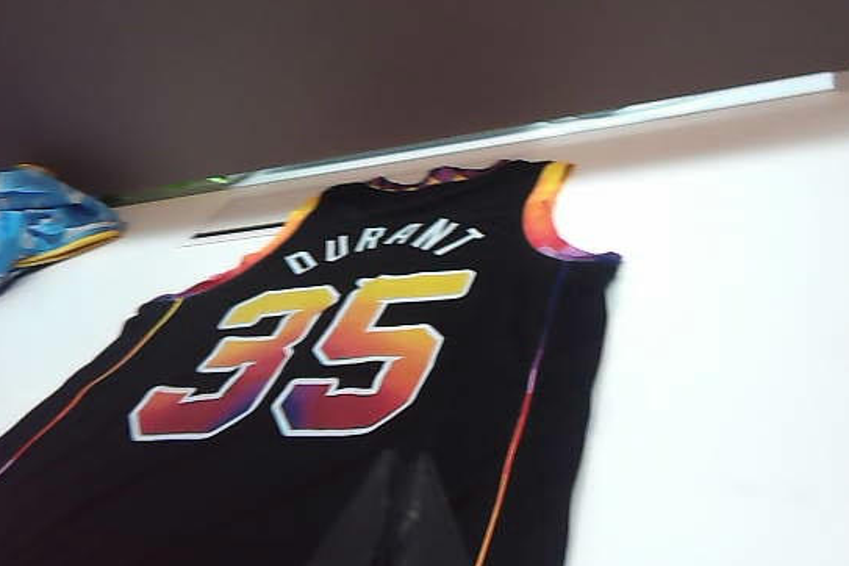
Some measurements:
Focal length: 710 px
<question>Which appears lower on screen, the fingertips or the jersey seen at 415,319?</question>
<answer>The fingertips.</answer>
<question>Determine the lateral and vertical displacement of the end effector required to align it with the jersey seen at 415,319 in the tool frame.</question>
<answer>Left: 1.7 inches and down: 10.2 inches.</answer>
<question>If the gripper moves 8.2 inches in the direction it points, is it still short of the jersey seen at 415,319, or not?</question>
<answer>Yes.</answer>
